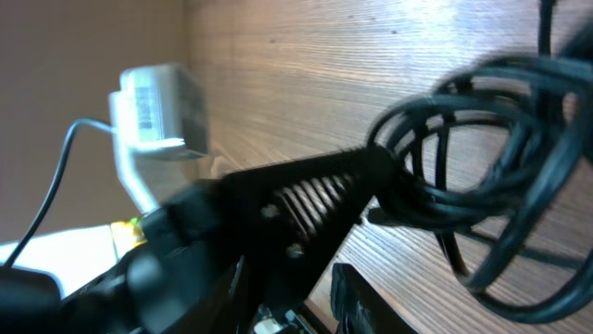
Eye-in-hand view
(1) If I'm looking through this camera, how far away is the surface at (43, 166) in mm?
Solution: about 641mm
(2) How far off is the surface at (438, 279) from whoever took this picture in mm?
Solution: about 274mm
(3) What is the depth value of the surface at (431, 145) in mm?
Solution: about 256mm
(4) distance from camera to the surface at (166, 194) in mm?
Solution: about 141mm
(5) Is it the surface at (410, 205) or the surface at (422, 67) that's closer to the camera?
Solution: the surface at (410, 205)
